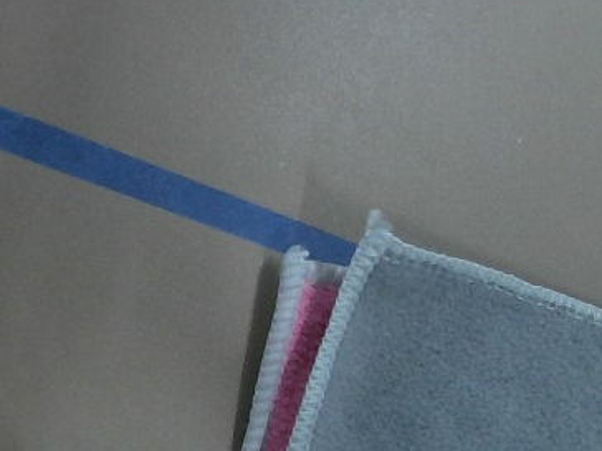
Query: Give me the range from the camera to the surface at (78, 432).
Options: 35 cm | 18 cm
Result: 18 cm
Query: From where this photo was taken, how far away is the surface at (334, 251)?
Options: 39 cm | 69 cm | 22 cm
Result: 22 cm
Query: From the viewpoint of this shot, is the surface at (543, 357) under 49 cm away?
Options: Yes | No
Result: Yes
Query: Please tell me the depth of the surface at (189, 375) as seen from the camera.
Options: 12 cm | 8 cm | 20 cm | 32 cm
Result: 20 cm
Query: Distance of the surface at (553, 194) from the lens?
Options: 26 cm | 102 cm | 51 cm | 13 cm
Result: 26 cm
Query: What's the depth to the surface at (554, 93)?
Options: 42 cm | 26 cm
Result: 26 cm
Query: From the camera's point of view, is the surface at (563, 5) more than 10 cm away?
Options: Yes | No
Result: Yes
